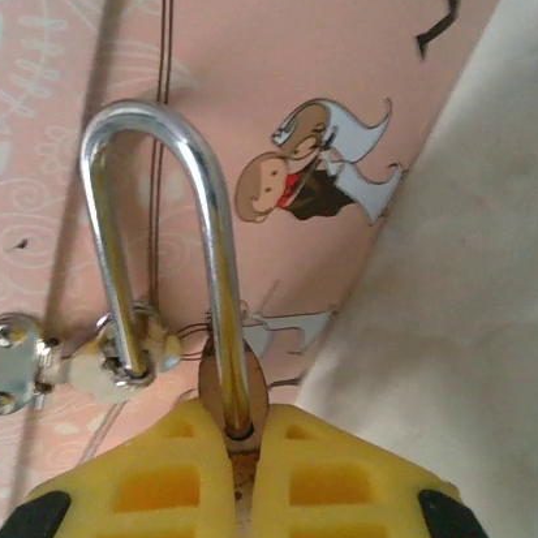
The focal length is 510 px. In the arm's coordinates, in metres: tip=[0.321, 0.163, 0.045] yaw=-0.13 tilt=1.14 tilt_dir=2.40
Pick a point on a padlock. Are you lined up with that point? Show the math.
Padlock: pixel (224, 302)
Going straight down, the gripper lands at: (382, 412)
Offset right in the picture ≈ 0.015 m (measured in the arm's xy plane; from this camera angle, the point appears left of the landing spot)
Offset up in the picture ≈ 0.024 m
Picture right, in the arm's axes = (cos(yaw), sin(yaw)) = (cos(-0.13), sin(-0.13)) = (0.992, -0.130)
Picture up, in the arm's axes = (-sin(yaw), cos(yaw)) = (0.130, 0.992)
Move = offset right × picture right + offset up × picture up = 0.015 × (0.992, -0.130) + 0.024 × (0.130, 0.992) = (0.018, 0.022) m
New position = tip + move = (0.321, 0.163) + (0.018, 0.022) = (0.339, 0.185) m
Distance to move = √(0.018² + 0.022²) = 0.028 m
Lined up (within 0.02 m)? 0.028 ≥ 0.02, so no
